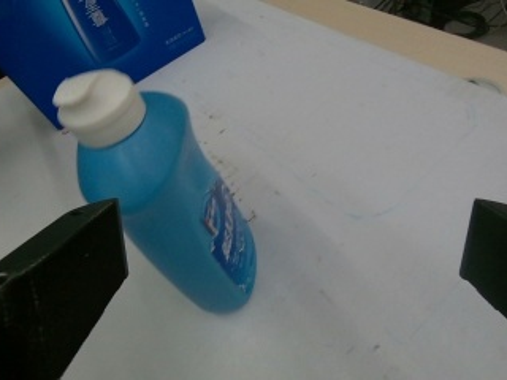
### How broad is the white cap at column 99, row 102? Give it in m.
0.033 meters

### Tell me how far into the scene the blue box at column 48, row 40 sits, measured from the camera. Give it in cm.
39.7 centimeters

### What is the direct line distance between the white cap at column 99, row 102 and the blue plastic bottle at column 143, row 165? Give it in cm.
3.2 centimeters

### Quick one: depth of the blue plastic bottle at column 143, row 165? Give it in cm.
15.3 centimeters

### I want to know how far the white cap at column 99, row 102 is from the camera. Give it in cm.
13.5 centimeters

